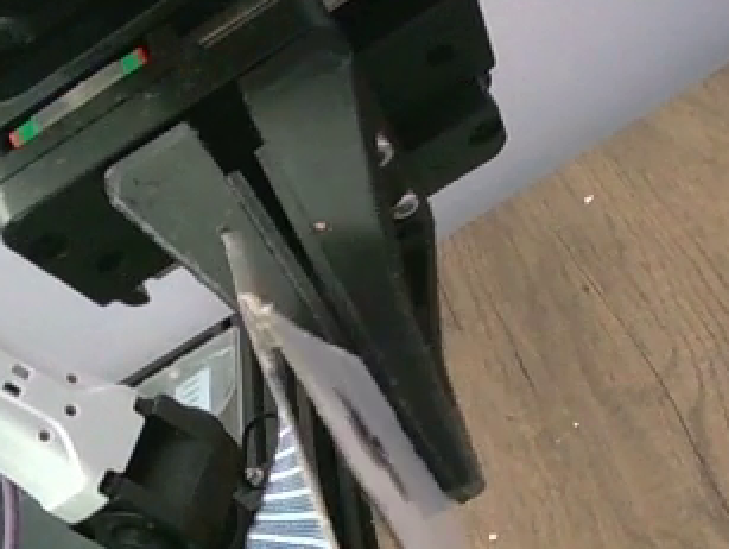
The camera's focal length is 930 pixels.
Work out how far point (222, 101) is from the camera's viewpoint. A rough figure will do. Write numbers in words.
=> one hundred sixty-five millimetres
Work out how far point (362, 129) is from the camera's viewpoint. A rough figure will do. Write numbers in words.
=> one hundred fifty-six millimetres
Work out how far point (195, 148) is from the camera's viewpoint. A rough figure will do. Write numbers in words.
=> one hundred fifty-nine millimetres
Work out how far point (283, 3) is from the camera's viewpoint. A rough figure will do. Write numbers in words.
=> one hundred sixty-six millimetres
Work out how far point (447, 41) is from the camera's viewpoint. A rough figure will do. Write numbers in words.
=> one hundred ninety-five millimetres
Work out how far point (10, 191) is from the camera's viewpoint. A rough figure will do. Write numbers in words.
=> one hundred sixty-seven millimetres
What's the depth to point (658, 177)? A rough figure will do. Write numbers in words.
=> six hundred twenty-two millimetres
